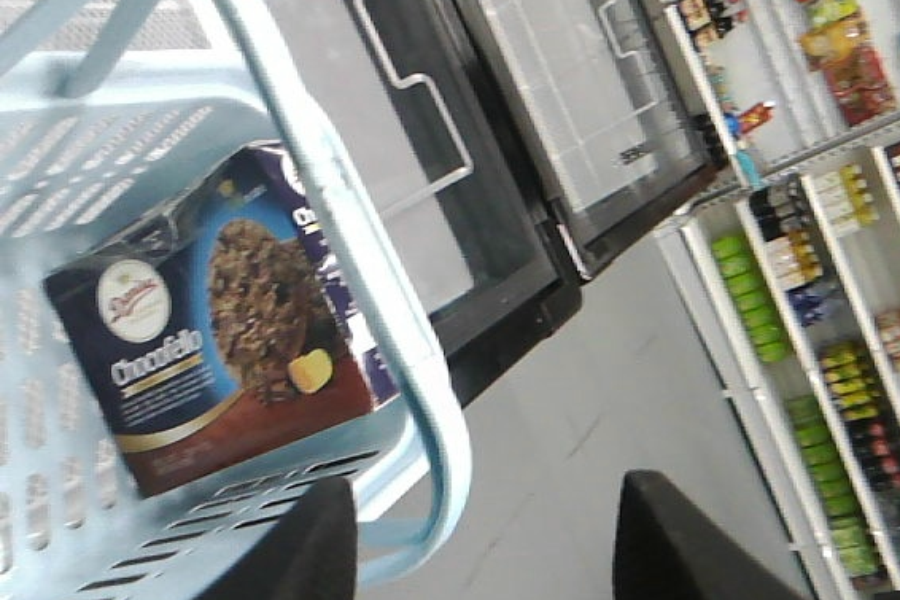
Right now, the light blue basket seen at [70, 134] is 254 millimetres from the gripper tips.
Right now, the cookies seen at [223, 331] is 258 millimetres from the gripper tips.
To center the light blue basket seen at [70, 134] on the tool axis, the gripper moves 152 millimetres left and 31 millimetres up.
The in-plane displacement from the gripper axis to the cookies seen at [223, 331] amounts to 114 millimetres left and 57 millimetres down.
